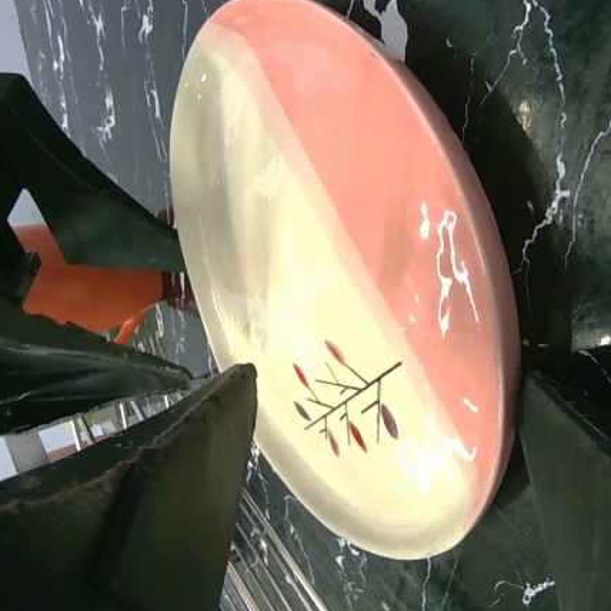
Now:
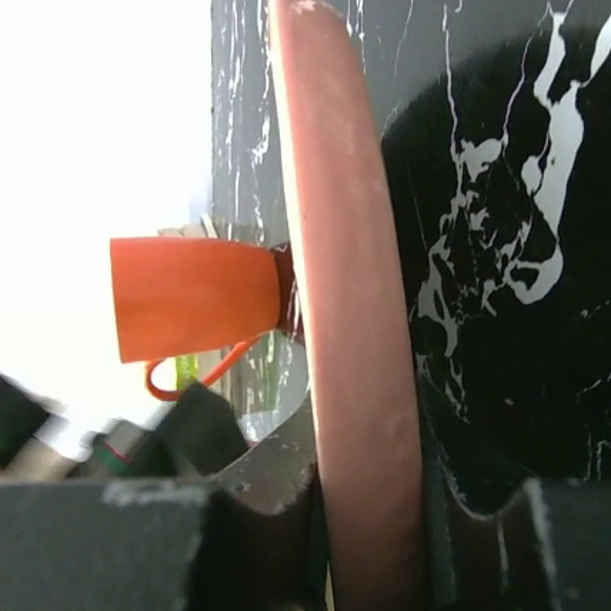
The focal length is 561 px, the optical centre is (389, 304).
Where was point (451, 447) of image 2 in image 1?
on the gripper
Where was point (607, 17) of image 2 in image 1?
out of view
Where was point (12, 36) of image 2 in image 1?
out of view
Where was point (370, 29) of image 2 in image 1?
out of view
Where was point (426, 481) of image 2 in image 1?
on the gripper
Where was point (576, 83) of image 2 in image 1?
out of view
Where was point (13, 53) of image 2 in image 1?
out of view
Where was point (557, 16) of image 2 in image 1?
out of view
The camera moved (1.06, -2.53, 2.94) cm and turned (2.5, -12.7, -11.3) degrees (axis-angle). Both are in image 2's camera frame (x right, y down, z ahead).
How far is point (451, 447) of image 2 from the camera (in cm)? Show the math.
In image 1: it moves with the camera, so can't triangulate
Estimated depth ≈ 8.9 cm
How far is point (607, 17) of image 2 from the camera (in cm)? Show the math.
In image 1: out of view, so can't triangulate
Estimated depth ≈ 10.9 cm
